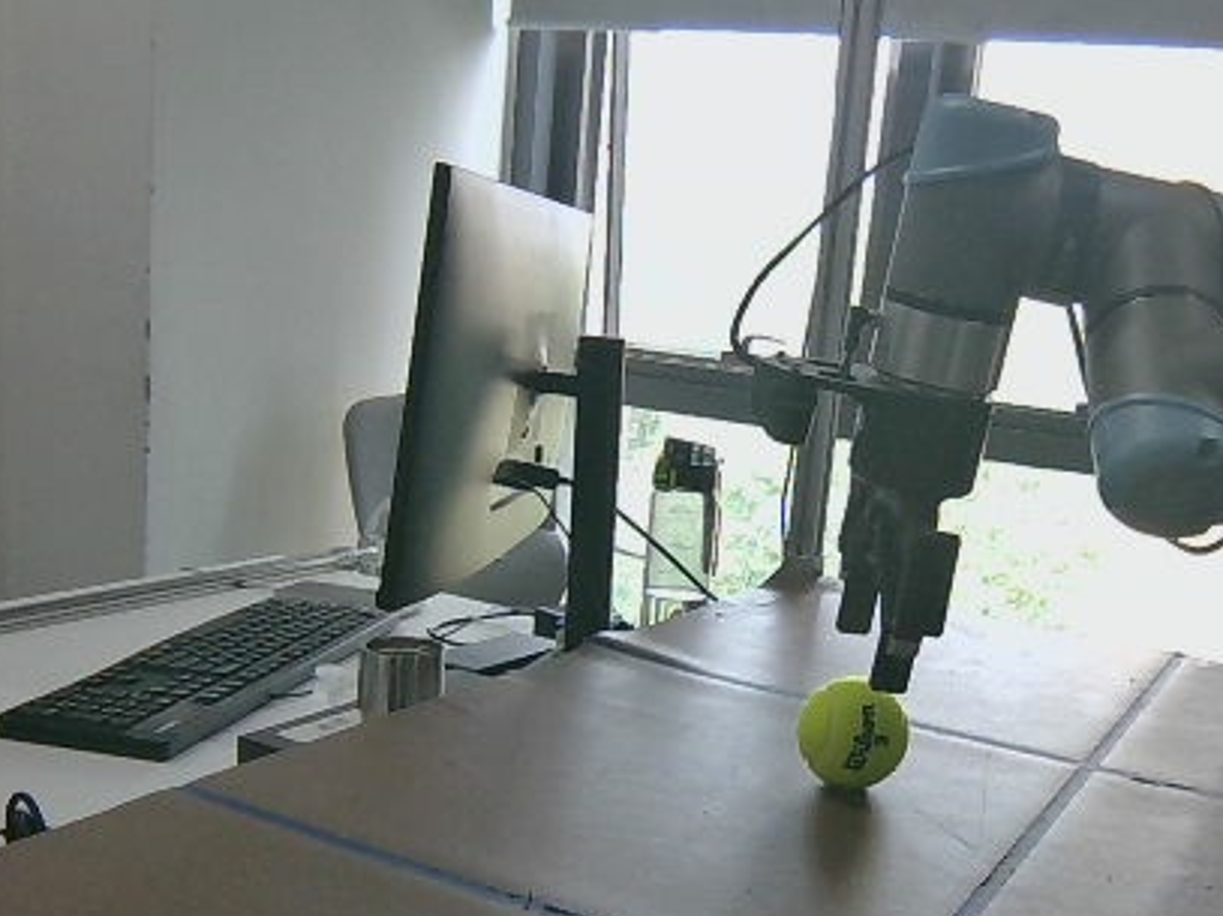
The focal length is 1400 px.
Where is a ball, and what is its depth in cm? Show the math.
Position in the image: (854, 731)
Endpoints: (824, 689), (883, 777)
Apparent span = √((883 − 824)² + (777 − 689)²) = 106 px
Real span ≈ 6.2 cm
Depth = focal length × real span ÷ apparent span = 1400 × 6.2 ÷ 106 = 81.9 cm
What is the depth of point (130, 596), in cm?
144.9
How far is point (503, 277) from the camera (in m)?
1.108
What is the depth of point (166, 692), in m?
1.134
